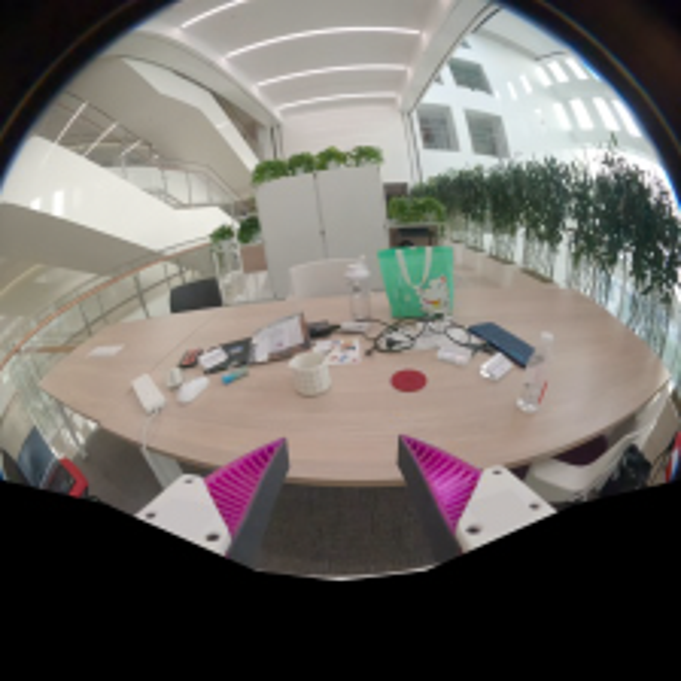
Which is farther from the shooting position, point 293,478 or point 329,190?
point 329,190

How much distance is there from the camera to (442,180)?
4127 mm

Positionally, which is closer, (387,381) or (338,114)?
(387,381)

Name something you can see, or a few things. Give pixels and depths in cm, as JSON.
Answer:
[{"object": "white cup", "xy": [311, 378], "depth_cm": 59.6}, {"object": "cluttered bench", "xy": [366, 421], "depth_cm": 52.2}]

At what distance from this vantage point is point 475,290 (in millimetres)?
1178

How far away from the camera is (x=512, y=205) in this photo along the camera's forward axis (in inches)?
100.06

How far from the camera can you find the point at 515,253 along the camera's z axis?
3017 mm

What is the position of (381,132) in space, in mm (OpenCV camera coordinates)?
(1117, -5869, 5746)

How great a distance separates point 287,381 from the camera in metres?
0.68

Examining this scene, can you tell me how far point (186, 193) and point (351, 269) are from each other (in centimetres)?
539.3

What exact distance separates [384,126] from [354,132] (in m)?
0.91

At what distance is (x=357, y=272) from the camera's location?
2.892 feet

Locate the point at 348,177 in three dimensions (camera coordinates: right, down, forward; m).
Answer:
(0.067, -1.842, 2.639)

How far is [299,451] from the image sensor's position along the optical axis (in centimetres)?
46.7

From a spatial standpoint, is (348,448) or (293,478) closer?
(293,478)

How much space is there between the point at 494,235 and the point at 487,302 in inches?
125.16

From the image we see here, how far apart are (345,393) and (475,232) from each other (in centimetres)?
441.3

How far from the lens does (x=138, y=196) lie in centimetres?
254.5
